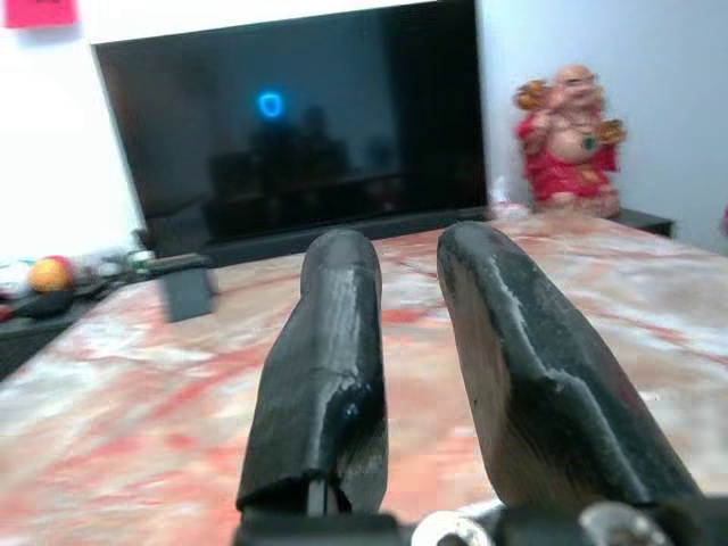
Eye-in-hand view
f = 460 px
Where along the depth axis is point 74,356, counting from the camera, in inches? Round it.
Around 23 inches.

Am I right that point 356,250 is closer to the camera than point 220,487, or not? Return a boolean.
True

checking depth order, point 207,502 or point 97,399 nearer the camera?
Point 207,502.

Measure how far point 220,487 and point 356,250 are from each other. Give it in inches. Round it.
Around 11 inches.

